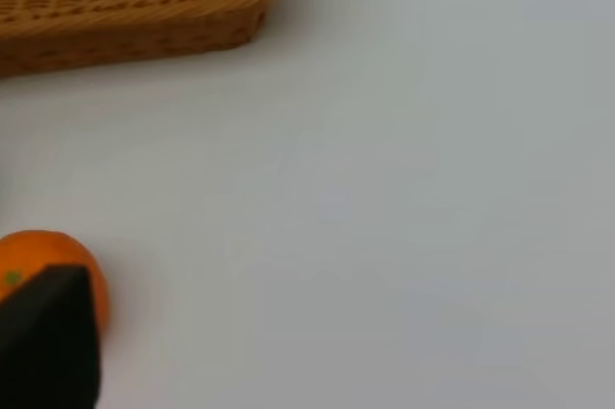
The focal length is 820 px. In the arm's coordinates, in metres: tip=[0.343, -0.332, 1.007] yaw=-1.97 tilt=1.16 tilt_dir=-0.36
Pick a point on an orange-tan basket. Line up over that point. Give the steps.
Orange-tan basket: at (111, 26)
Going straight down, the gripper lands: below the picture
Offset right in the picture ≈ -0.152 m
Offset up in the picture ≈ 0.302 m
Picture right, in the arm's axes = (cos(yaw), sin(yaw)) = (cos(-1.97), sin(-1.97)) = (-0.389, -0.921)
Picture up, in the arm's axes = (-sin(yaw), cos(yaw)) = (0.921, -0.389)
Move = offset right * picture right + offset up * picture up = -0.152 * (-0.389, -0.921) + 0.302 * (0.921, -0.389) = (0.337, 0.023) m
Target = tip + move = (0.343, -0.332) + (0.337, 0.023) = (0.680, -0.309) m
Distance to move = sqrt(0.337^2 + 0.023^2) = 0.338 m
Lined up before moving (within 0.02 m)? 0.338 >= 0.02, so no
